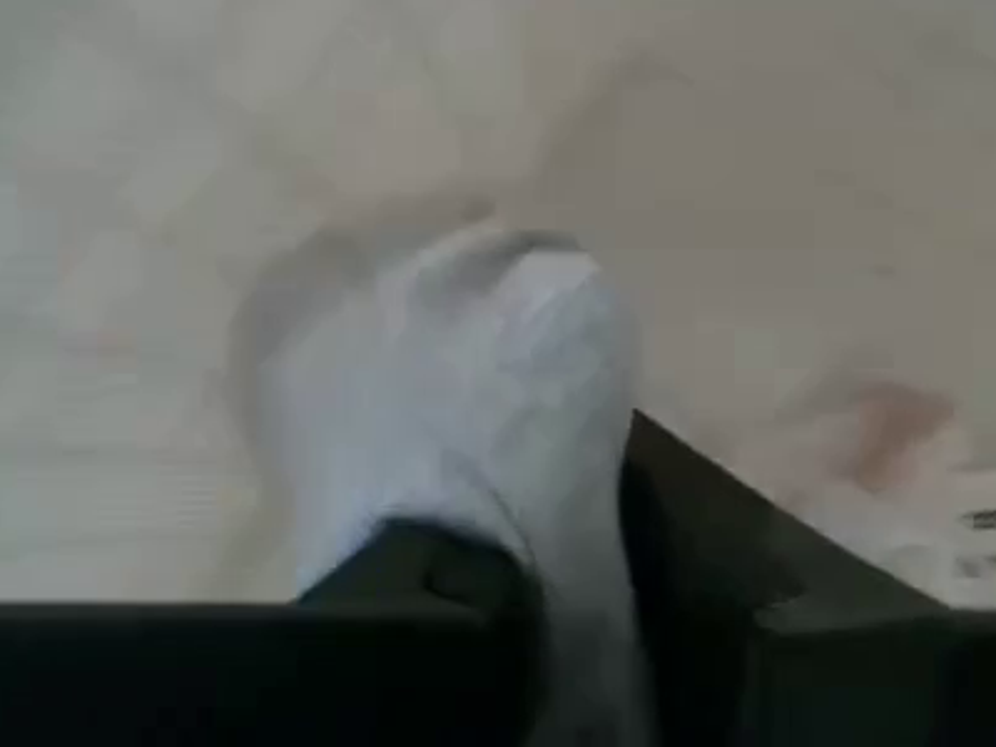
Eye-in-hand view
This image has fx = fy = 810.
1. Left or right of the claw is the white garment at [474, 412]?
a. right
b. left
b
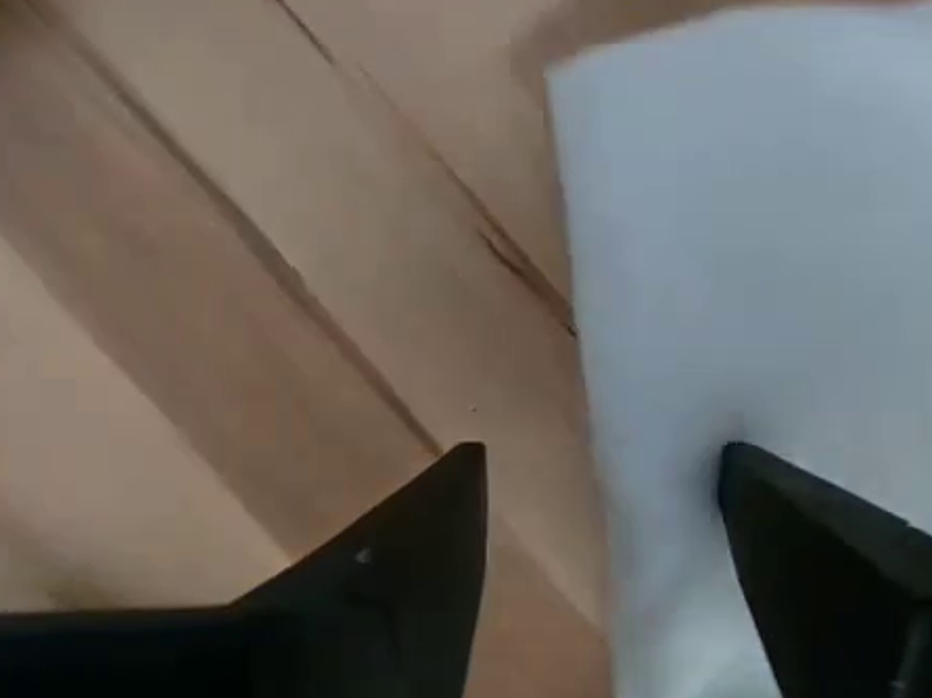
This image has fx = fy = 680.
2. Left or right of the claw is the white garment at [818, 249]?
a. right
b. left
a
